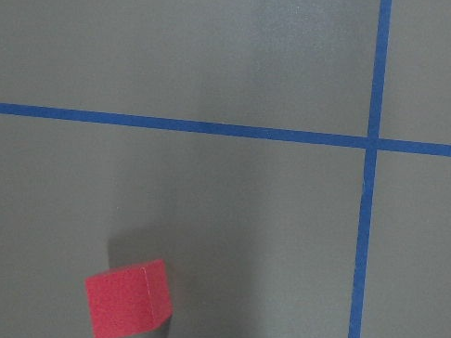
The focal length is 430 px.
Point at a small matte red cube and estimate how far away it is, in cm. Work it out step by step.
Position in the image: (130, 302)
Opposite edges: (90, 308), (168, 292)
Size in pixels = sqrt((168 - 90)^2 + (308 - 292)^2) = 80 px
Actual size ≈ 6.6 cm
Distance = focal length * actual size / size in pixels = 430 * 6.6 / 80 = 35.5 cm
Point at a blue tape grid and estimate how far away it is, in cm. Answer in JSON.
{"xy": [371, 142], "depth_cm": 38.2}
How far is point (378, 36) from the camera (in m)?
0.386
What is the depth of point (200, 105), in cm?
39.3
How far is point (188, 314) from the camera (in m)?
0.384
